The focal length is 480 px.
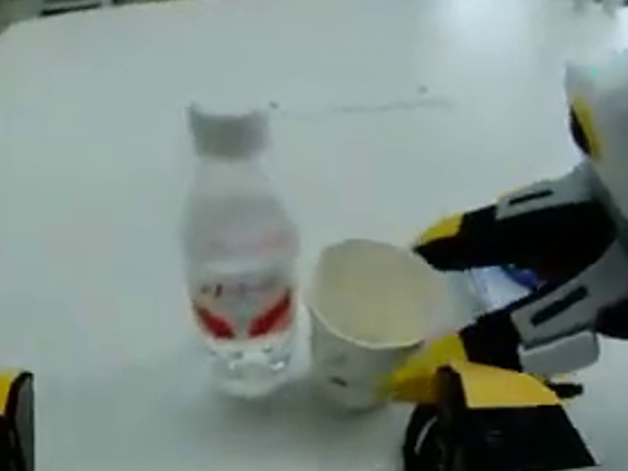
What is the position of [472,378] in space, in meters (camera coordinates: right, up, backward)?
(0.035, -0.032, -0.099)

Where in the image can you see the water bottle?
(240, 253)

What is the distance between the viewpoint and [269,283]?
211 millimetres

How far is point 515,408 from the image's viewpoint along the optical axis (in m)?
0.085

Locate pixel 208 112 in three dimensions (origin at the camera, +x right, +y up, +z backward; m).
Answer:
(-0.038, 0.044, -0.167)

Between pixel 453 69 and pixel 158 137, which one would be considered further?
pixel 453 69

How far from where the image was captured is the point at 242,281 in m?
0.204

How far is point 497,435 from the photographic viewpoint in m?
0.078

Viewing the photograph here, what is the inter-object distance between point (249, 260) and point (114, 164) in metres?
0.311

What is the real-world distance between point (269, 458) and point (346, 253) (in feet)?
0.394

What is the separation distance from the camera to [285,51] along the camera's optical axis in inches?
27.34

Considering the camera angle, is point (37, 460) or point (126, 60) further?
point (126, 60)

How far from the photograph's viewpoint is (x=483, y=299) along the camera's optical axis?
12.58 inches

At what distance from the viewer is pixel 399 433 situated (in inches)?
10.31

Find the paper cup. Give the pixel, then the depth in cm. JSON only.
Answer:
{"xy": [372, 319], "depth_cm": 27.3}

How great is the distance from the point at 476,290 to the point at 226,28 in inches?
25.70

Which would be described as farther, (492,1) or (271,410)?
(492,1)

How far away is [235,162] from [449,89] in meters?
0.505

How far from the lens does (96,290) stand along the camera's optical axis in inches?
12.89
